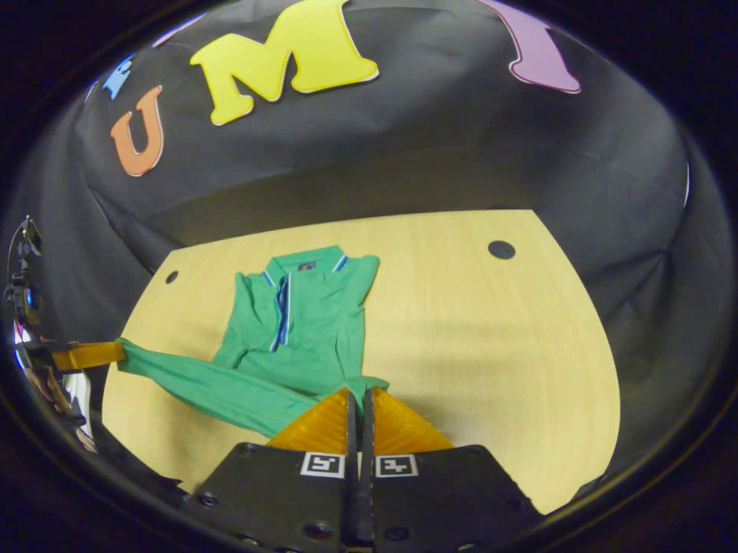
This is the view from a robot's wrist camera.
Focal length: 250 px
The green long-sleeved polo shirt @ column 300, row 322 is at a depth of 14 in.
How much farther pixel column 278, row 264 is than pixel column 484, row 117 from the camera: 8 in.
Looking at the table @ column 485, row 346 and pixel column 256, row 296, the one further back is pixel column 256, row 296.
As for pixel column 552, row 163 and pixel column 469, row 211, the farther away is pixel column 469, row 211.
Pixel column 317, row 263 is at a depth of 19 in.
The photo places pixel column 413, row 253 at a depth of 18 in.
